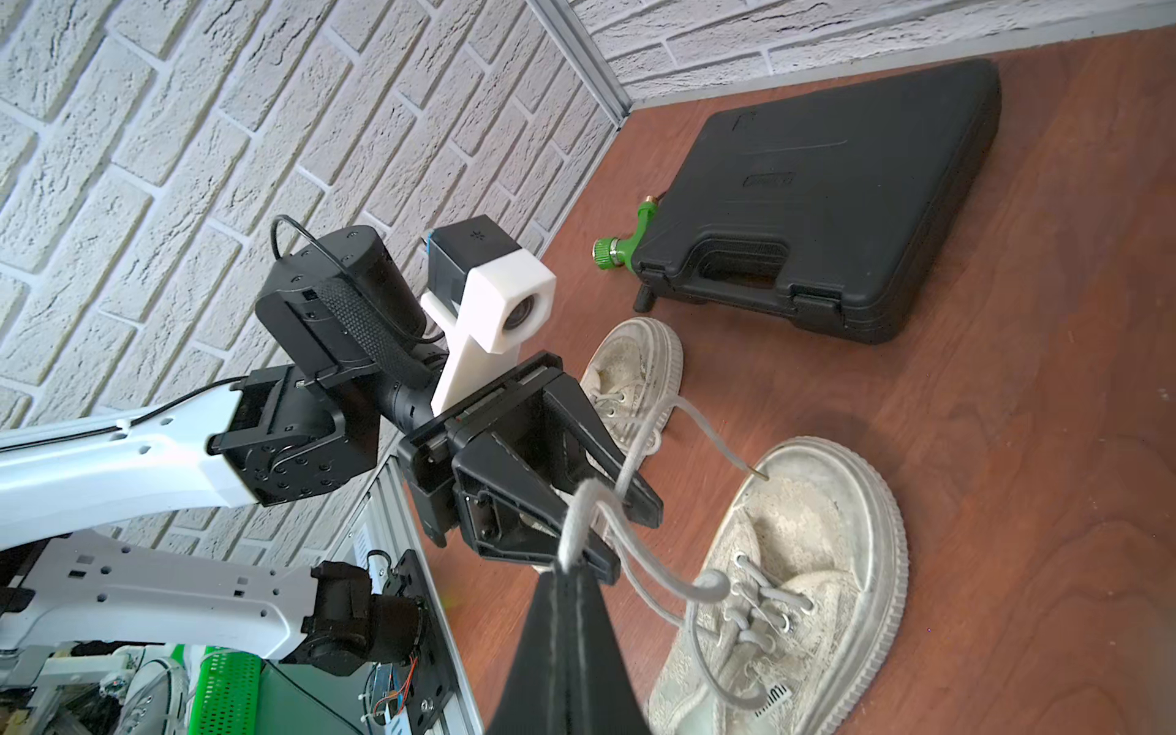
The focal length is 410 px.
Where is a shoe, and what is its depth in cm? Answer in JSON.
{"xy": [634, 365], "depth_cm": 38.8}
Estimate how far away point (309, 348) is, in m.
0.236
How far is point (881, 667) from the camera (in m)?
0.232
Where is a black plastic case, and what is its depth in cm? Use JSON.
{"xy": [814, 197], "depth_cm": 31.2}
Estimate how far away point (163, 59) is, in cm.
46.0
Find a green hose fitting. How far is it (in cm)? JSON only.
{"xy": [610, 248], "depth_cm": 52.2}
